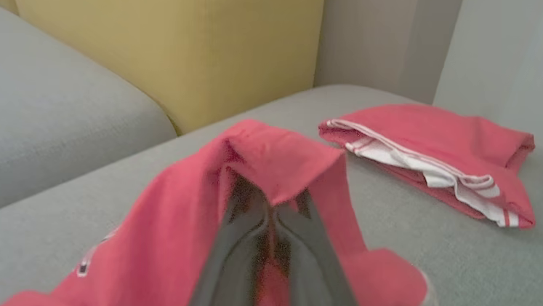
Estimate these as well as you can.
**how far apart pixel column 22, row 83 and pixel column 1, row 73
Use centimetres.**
6.9 centimetres.

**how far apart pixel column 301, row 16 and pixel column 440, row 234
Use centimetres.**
47.3 centimetres.

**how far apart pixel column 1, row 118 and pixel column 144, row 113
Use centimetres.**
19.7 centimetres.

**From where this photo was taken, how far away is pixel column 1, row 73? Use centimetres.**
60.0 centimetres.

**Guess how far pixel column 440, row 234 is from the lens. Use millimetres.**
311 millimetres.

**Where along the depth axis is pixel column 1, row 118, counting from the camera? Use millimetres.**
482 millimetres.

